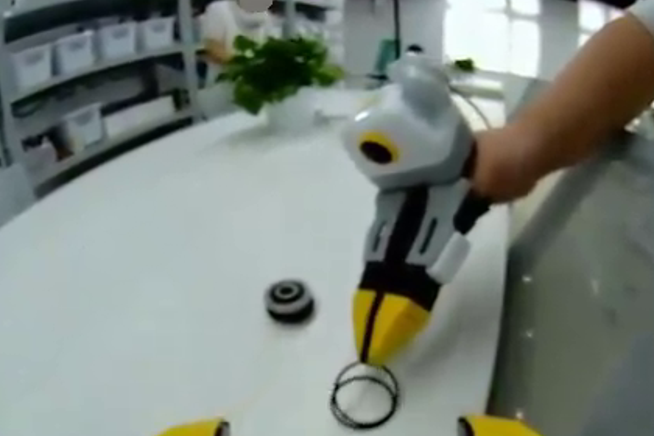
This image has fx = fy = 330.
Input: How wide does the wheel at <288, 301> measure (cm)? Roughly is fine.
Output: 4 centimeters.
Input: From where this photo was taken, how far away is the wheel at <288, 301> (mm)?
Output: 272 millimeters.
